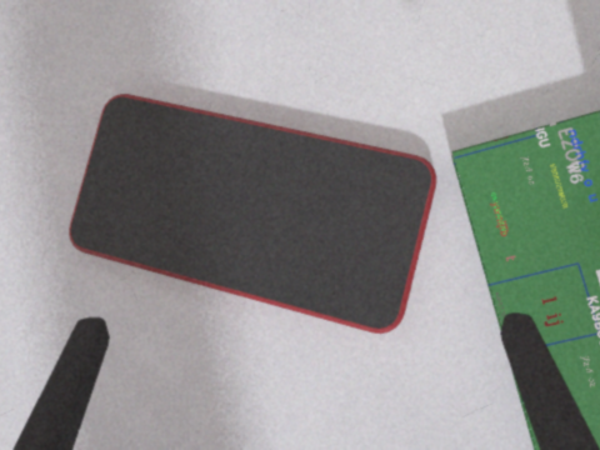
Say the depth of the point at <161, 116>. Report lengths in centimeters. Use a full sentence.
From the viewpoint of this photo, the point at <161, 116> is 25.0 cm away.
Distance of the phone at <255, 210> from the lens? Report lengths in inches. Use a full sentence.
Relative to the camera, the phone at <255, 210> sits at a depth of 9.3 in.
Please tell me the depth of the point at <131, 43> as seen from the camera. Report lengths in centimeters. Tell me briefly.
The point at <131, 43> is at a depth of 26.6 cm.
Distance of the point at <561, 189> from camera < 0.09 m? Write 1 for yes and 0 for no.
0
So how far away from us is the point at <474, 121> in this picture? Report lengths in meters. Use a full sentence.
From where the picture was taken, the point at <474, 121> is about 0.231 m away.
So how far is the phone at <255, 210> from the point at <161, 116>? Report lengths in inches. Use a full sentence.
The real-world distance between the phone at <255, 210> and the point at <161, 116> is approximately 2.2 in.
